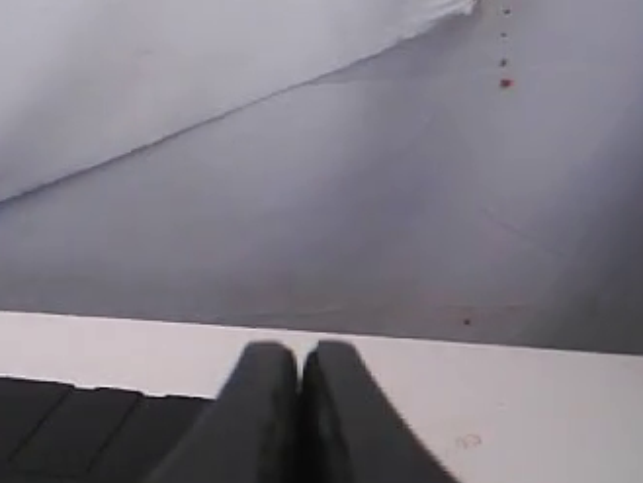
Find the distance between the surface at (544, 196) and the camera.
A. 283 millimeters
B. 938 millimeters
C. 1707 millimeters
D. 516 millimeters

B

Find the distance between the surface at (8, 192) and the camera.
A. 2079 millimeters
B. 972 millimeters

B

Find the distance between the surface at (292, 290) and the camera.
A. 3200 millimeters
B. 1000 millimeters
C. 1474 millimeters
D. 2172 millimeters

B

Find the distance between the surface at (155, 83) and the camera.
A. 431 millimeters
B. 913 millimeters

B

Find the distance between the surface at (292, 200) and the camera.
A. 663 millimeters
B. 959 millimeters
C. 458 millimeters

B

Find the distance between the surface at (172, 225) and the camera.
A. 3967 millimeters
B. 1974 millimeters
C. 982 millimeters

C

